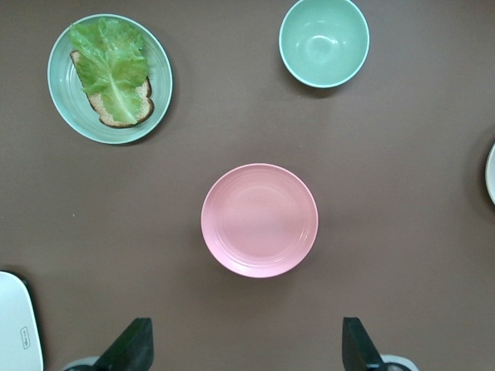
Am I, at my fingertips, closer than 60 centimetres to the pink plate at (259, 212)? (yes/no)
yes
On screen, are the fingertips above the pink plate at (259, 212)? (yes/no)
no
